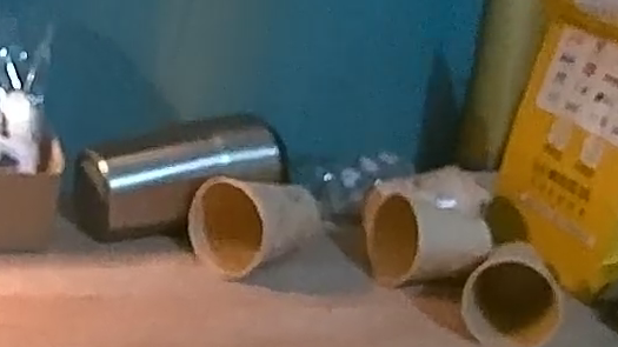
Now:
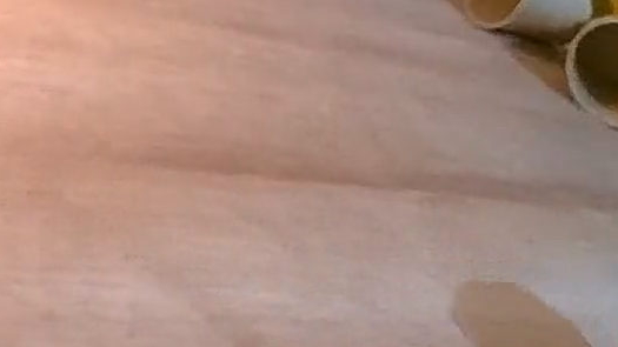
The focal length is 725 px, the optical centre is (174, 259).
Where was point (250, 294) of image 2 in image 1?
out of view
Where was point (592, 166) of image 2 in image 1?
out of view
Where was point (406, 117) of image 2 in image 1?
out of view
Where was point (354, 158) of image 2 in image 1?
out of view
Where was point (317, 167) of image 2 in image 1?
out of view
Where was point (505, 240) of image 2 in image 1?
out of view
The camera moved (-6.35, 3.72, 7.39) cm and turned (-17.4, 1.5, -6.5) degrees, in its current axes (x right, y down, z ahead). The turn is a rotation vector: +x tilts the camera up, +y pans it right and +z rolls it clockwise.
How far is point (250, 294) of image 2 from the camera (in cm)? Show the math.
Same point in image 1: out of view, so can't triangulate
Estimated depth ≈ 23.0 cm
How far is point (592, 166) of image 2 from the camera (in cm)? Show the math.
Same point in image 1: out of view, so can't triangulate
Estimated depth ≈ 36.7 cm
